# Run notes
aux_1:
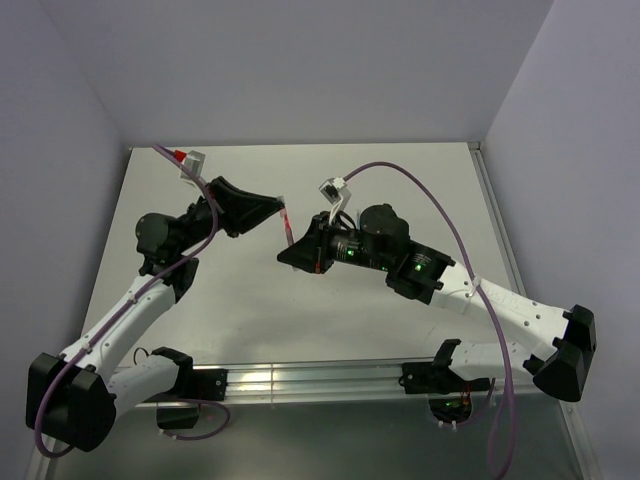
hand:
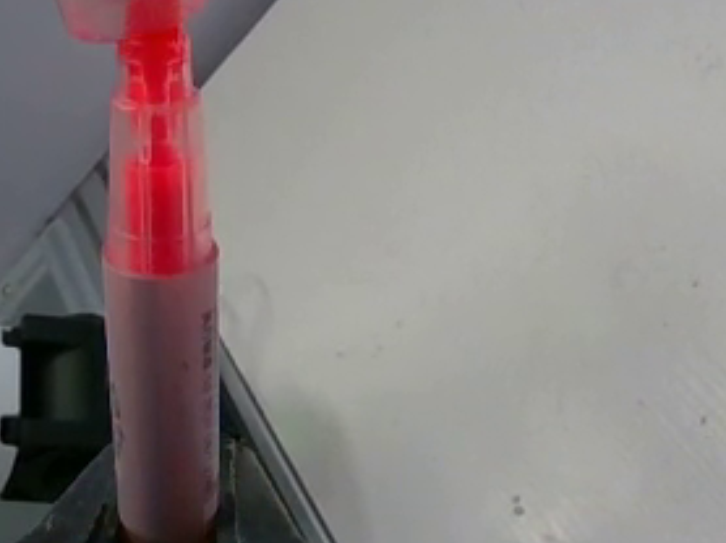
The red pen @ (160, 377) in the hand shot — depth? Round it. Around 10 cm.
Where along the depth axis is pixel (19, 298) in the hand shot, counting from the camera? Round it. Around 74 cm.
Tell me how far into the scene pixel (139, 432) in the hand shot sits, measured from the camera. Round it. Around 10 cm.
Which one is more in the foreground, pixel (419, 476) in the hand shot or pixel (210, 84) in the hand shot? Pixel (419, 476) in the hand shot.
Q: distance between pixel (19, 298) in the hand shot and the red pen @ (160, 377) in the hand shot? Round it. Around 69 cm.
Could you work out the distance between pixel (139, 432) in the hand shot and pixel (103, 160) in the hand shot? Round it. Around 67 cm.
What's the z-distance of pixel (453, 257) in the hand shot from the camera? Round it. Around 53 cm.
